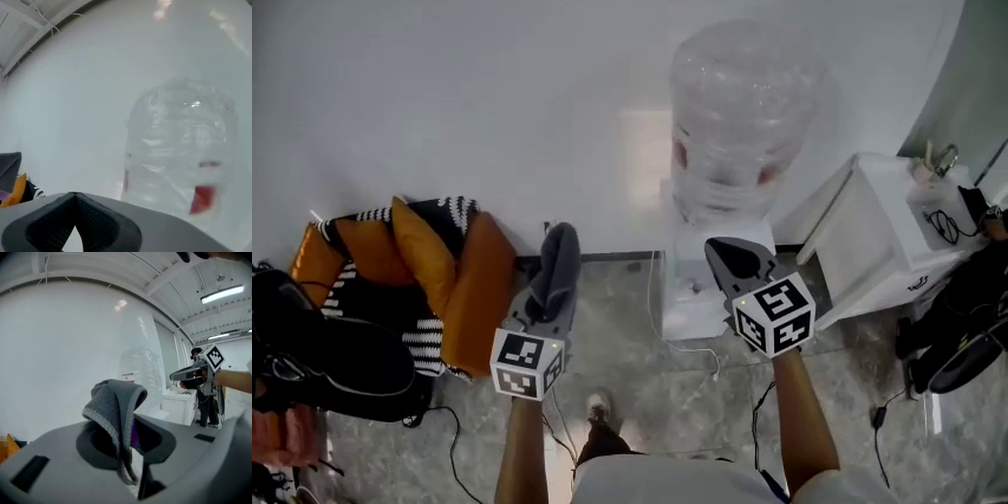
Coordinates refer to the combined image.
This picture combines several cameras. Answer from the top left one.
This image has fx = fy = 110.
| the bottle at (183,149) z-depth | 59.1 cm |
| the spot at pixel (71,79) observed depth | 92.7 cm |
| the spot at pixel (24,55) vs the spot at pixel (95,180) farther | The spot at pixel (24,55) |
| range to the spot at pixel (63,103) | 91.3 cm |
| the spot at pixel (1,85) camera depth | 156.0 cm |
